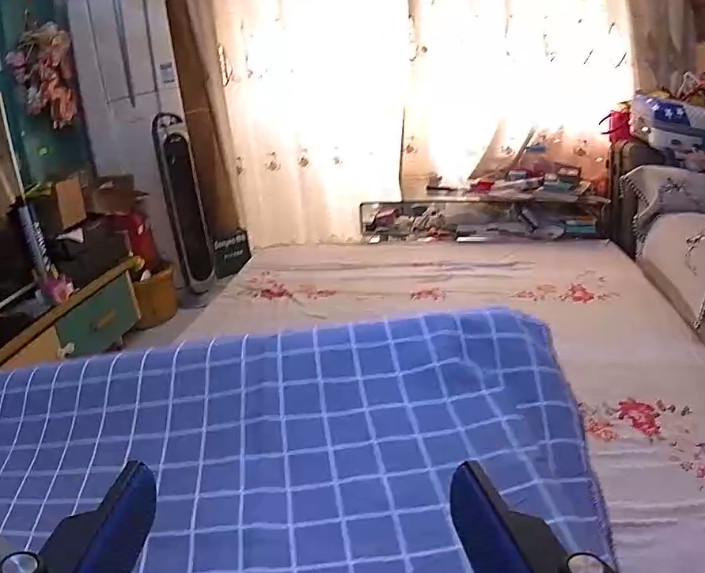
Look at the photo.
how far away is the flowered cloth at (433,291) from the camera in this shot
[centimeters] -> 174.0 cm
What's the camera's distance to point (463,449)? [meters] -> 0.253 m
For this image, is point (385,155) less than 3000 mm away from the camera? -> yes
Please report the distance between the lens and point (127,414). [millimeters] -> 296 mm
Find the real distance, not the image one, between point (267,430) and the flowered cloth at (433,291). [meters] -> 1.504 m
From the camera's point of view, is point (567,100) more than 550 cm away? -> no
